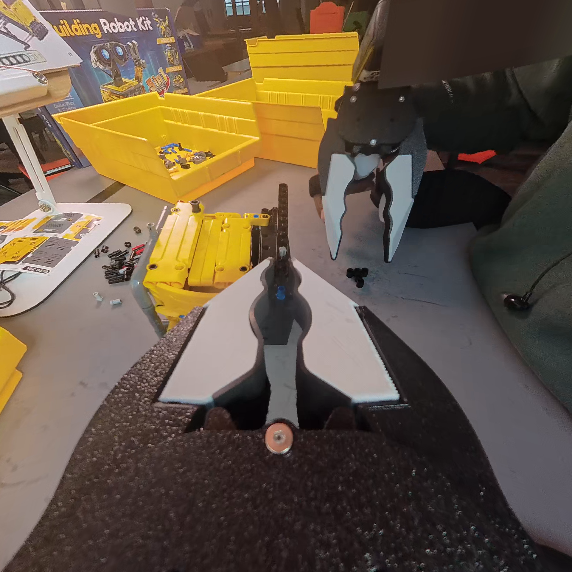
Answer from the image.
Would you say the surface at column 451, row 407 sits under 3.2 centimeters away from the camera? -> no
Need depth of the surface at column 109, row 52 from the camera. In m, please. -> 0.469 meters
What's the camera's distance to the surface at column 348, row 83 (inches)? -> 20.1 inches
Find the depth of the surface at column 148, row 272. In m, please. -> 0.153 meters
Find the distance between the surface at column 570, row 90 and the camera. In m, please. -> 0.249 meters
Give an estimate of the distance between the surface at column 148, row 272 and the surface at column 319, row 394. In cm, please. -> 13.4 centimeters
